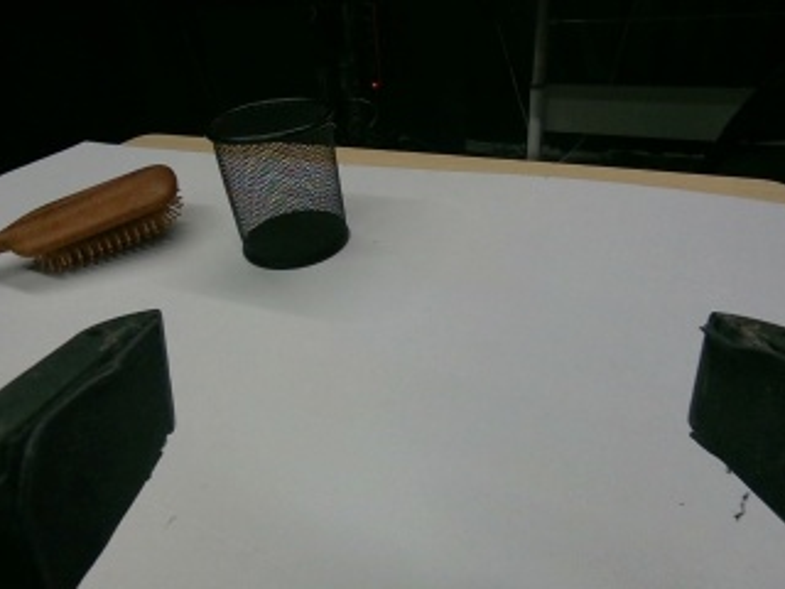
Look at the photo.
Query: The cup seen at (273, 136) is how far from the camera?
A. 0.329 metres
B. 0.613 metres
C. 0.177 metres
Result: A
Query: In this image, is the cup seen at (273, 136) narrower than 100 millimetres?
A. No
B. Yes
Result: B
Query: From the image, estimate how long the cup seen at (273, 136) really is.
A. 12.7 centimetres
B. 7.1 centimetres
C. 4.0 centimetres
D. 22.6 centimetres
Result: A
